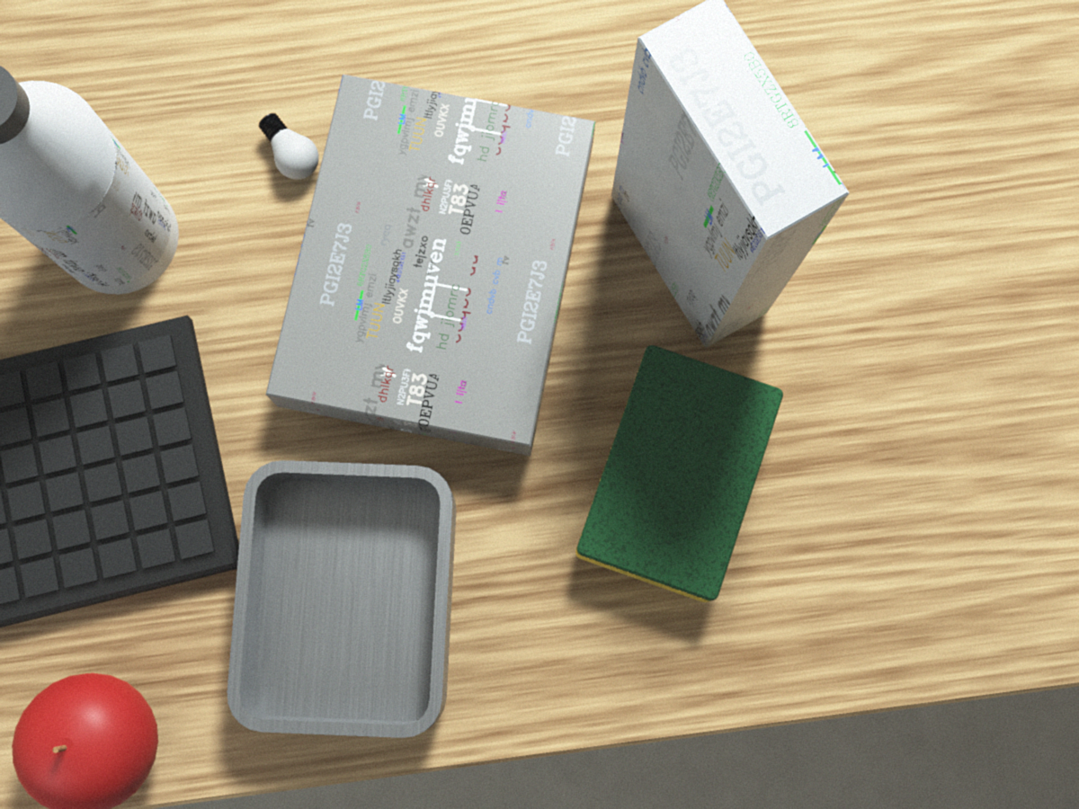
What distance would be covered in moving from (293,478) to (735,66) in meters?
0.294

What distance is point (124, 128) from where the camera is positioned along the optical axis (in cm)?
68.8

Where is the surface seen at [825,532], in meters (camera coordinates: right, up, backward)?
(0.143, -0.064, -0.650)

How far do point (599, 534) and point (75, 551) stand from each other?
0.836ft

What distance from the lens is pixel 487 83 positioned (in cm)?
69.4

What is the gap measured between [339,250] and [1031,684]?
15.78 inches

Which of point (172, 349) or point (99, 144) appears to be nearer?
point (99, 144)

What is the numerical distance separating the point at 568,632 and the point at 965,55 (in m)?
0.372

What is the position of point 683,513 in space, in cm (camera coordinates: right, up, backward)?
(6.9, -5.2, -62.3)

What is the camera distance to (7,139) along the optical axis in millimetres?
515

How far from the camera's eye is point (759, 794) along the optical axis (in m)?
1.363

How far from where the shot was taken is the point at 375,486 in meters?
0.650

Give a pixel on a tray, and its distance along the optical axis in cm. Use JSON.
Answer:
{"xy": [343, 600], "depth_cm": 63.9}

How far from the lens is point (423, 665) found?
634 millimetres

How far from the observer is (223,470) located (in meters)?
0.651

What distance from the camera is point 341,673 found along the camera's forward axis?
24.92 inches

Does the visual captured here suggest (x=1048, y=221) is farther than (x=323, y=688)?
Yes

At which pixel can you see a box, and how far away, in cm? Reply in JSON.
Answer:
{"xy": [718, 172], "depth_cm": 50.1}

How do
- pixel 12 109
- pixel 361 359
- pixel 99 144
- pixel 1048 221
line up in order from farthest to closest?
pixel 1048 221 → pixel 361 359 → pixel 99 144 → pixel 12 109
